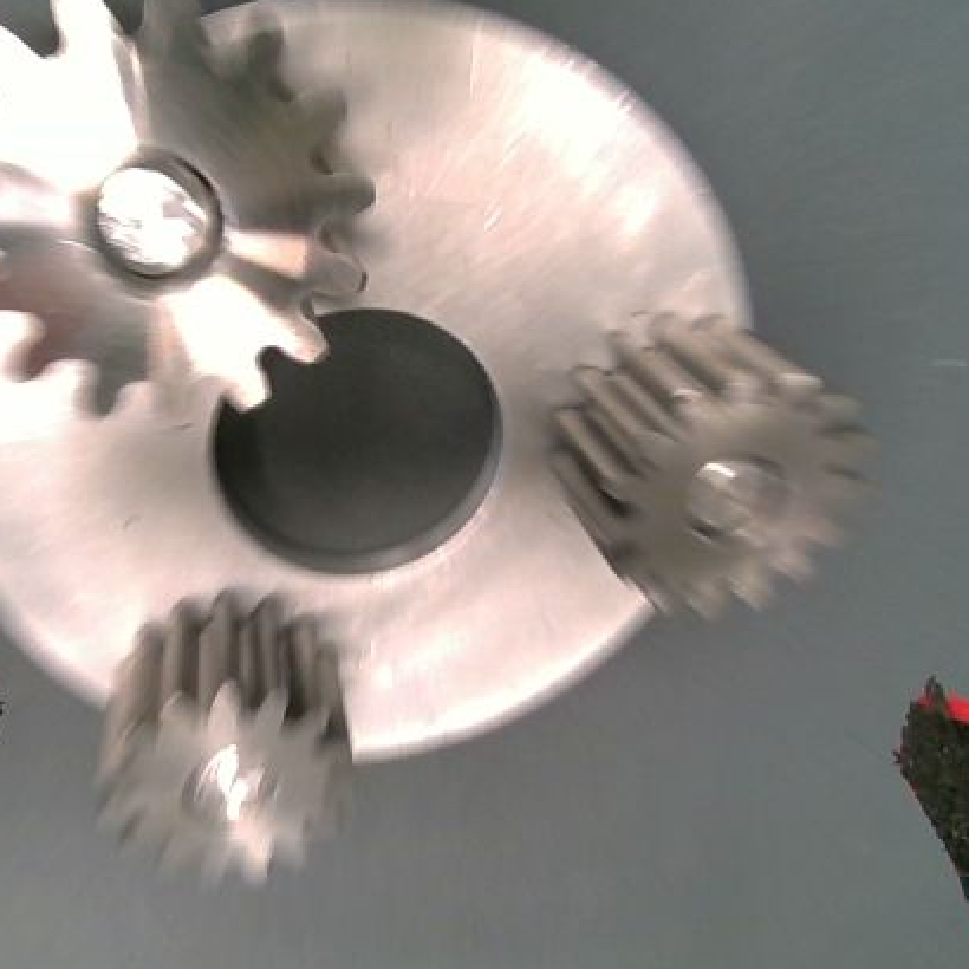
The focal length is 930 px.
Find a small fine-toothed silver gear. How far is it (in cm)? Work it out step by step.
Position in the image: (712, 457)
Edges: (580, 389), (817, 545)
Apparent span = sqrt((817 - 580)^2 + (545 - 389)^2) = 284 px
True span: about 4.3 cm
Depth = focal length * true span / apparent span = 930 * 4.3 / 284 = 14.1 cm
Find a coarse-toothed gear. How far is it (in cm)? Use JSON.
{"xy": [154, 194], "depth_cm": 11.9}
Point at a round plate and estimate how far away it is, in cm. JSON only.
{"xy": [544, 213], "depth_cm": 14.5}
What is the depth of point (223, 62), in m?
0.123
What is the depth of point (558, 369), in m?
0.156
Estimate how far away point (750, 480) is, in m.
0.133
